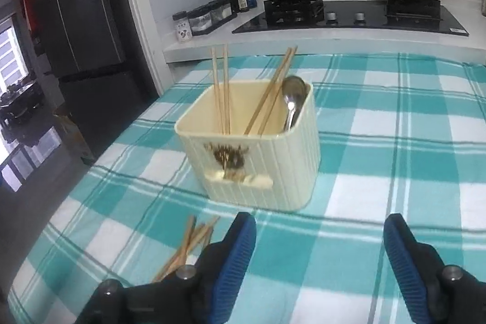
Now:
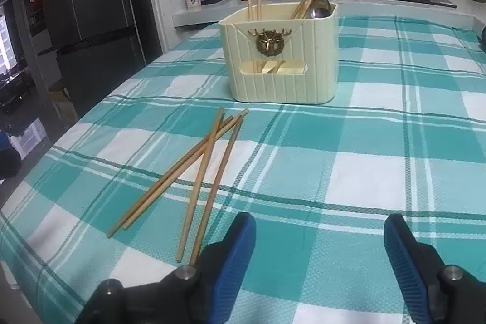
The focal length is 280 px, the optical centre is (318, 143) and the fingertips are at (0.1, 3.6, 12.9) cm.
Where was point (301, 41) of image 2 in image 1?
[261, 159]
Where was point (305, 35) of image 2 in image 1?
[264, 153]
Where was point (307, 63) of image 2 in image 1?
[272, 178]
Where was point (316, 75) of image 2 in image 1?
[284, 187]
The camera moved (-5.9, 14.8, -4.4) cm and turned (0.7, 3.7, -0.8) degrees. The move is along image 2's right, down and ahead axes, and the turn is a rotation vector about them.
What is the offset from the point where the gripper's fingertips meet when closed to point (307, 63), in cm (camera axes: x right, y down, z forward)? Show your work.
In image 1: (272, 178)
Lens distortion: small
Corrected for the turn = (272, 178) rotated by (-0.7, -3.7, 0.8) degrees = (253, 181)
Parallax in y = 181 - 63 = 118 px
Pixels from centre = 181 - 143 = 38 px
Depth = (focal length * move down - pixels from centre * move ahead) / parallax = (280 * 14.8 - 38 * (-4.4)) / 118 = (4144 - (-167.2)) / 118 = 4311.2 / 118 = 36.5 cm
Right of the camera ~ -1.5 cm
Down from the camera ~ -10.8 cm
Offset = (right, down, depth) - fingertips = (-1.5, -10.8, 36.5) - (0.1, 3.6, 12.9) = (-1.6, -14.4, 23.6) cm
Would the fingertips close on that exact spot? no
